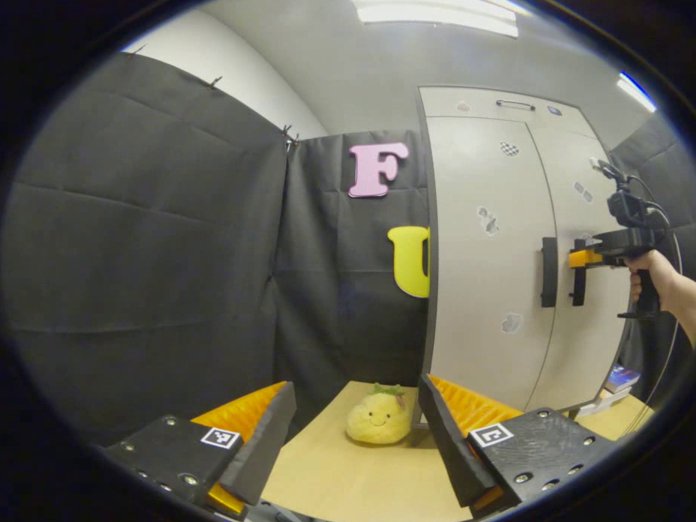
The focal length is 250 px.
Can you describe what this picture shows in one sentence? A fisheye view past two gripper fingers shows a smiling yellow plush toy on a light wood surface beside a pale cabinet, with letters on dark cloth behind and a person's hand holding a black and orange device at the right.
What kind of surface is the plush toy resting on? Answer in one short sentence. It is resting on a light wood-coloured tabletop.
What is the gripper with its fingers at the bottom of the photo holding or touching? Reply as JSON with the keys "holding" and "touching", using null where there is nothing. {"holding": null, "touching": null}
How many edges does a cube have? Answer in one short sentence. A cube has twelve edges.
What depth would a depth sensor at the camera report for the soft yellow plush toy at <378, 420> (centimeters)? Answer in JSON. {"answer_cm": 46.9}
